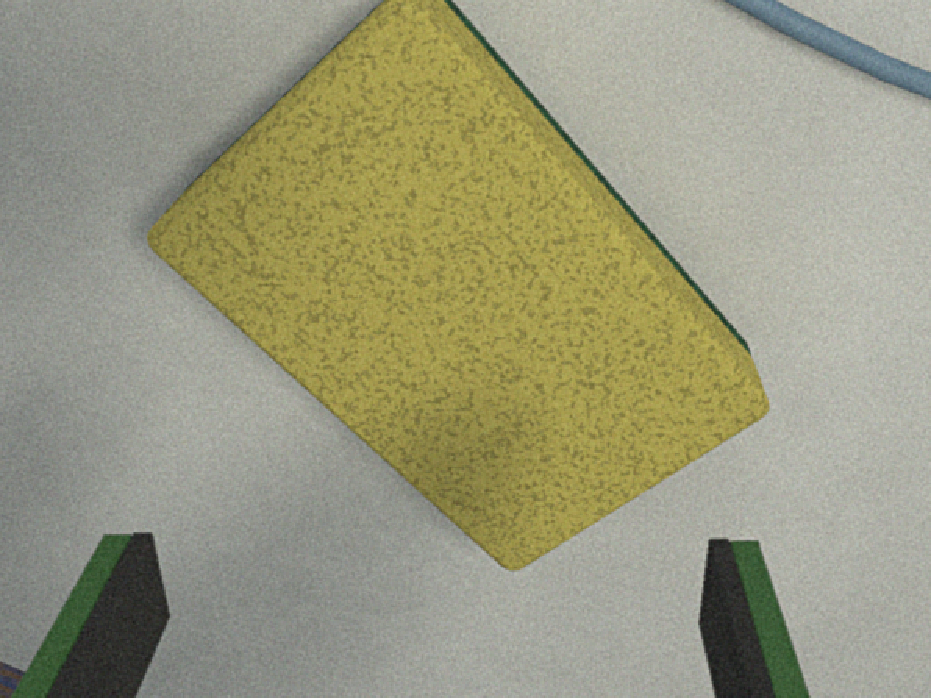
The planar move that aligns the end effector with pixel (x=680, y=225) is 4.5 cm right and 0.4 cm up.
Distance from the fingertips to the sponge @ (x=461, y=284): 7.9 cm.
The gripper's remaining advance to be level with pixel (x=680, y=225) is 10.4 cm.
